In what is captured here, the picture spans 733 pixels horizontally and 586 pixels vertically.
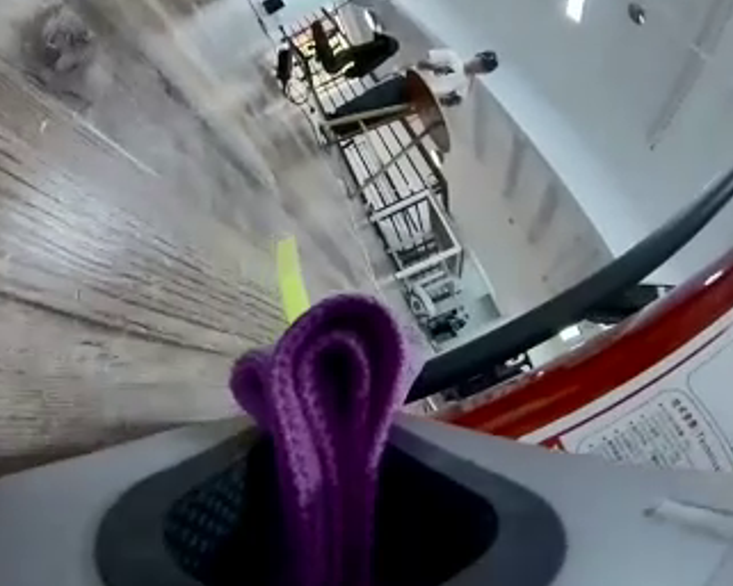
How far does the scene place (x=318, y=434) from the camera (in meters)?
0.086

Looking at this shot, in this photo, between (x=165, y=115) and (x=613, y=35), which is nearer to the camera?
(x=165, y=115)

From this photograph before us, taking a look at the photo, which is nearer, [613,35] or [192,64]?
[192,64]

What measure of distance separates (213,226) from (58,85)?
0.453ft

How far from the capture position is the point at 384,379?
91 mm

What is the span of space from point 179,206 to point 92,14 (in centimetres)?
15.2

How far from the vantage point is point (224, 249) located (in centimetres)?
23.9

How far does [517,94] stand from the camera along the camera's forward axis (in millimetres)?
3822

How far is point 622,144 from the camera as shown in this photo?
11.268 feet

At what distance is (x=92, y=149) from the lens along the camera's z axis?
0.129 meters

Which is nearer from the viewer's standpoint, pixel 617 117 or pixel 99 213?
pixel 99 213

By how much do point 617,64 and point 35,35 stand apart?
4.607 meters

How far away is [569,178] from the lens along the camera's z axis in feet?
11.340

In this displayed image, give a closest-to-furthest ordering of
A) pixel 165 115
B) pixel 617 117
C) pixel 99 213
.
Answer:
pixel 99 213, pixel 165 115, pixel 617 117

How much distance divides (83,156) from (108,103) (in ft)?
0.176

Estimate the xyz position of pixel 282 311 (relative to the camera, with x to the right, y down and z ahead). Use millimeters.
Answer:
(-75, 17, 306)

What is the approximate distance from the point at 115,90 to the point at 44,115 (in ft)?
0.241

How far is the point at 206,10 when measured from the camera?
455 mm

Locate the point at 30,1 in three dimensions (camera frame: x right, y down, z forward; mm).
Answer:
(-171, -148, 88)

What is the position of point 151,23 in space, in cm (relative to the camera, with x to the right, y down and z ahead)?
(-19.5, -24.8, 22.3)

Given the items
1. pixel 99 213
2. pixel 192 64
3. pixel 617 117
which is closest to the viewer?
pixel 99 213

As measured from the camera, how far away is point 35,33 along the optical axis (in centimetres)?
9.3

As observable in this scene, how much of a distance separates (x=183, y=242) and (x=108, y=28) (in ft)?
0.559
